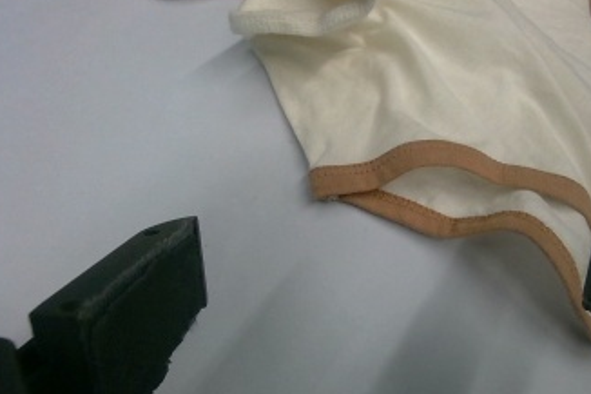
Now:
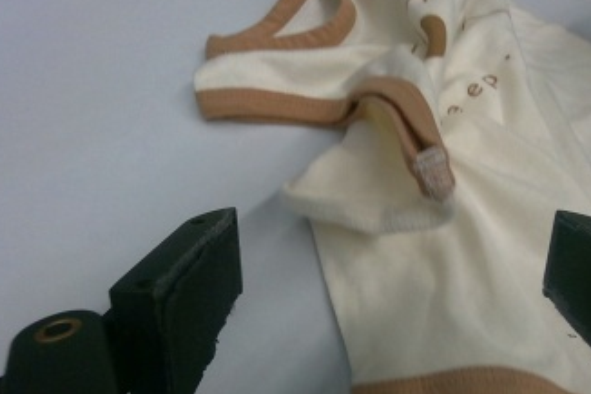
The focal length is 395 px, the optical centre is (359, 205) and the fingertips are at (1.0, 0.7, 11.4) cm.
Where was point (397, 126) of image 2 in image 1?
out of view
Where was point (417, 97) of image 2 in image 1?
out of view
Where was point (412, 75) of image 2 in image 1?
out of view
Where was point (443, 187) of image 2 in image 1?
out of view
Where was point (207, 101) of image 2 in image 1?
out of view
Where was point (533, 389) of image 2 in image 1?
[466, 153]
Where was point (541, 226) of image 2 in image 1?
[469, 43]
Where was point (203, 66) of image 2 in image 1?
out of view
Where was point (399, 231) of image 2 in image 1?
[339, 42]
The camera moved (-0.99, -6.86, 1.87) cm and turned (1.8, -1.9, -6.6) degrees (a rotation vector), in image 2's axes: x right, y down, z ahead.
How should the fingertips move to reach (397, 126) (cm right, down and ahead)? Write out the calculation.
In image 1: out of view, so can't triangulate
Depth ≈ 14.0 cm
Right of the camera = (x - centre x) · depth / focal length = (397 - 359) · 14.0 / 395 = 1.3 cm
Down from the camera = (y - centre y) · depth / focal length = (126 - 205) · 14.0 / 395 = -2.8 cm
Offset = (right, down, depth) - fingertips = (1.3, -2.8, 14.0) - (1.0, 0.7, 11.4) = (0.3, -3.5, 2.6) cm
Would closing now pinch that exact spot? no
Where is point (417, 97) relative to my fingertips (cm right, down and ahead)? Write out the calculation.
In image 1: out of view, so can't triangulate
Depth ≈ 14.4 cm
Right of the camera = (x - centre x) · depth / focal length = (417 - 359) · 14.4 / 395 = 2.1 cm
Down from the camera = (y - centre y) · depth / focal length = (97 - 205) · 14.4 / 395 = -3.9 cm
Offset = (right, down, depth) - fingertips = (2.1, -3.9, 14.4) - (1.0, 0.7, 11.4) = (1.1, -4.6, 3.0) cm
Would closing now pinch that exact spot? no
